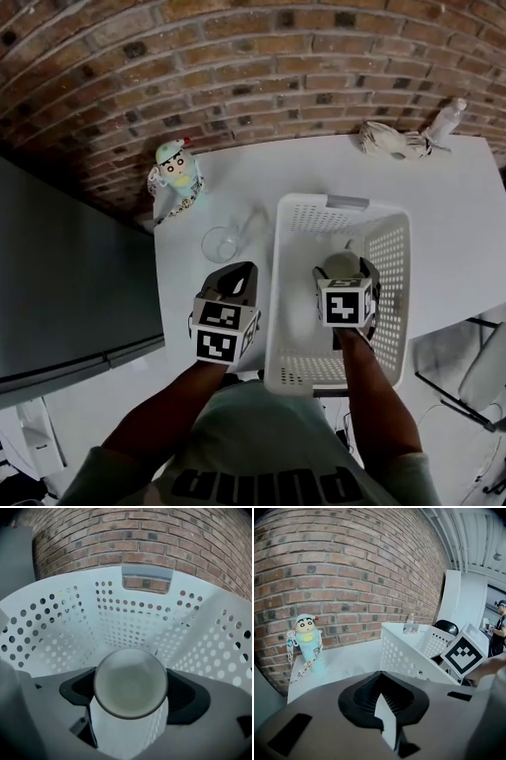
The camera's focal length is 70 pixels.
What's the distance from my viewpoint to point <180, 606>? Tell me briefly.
Somewhere near 9.7 centimeters.
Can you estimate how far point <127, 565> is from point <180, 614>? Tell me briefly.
11.9 centimeters or so.
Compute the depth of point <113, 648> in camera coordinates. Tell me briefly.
Estimated at 22.9 centimeters.
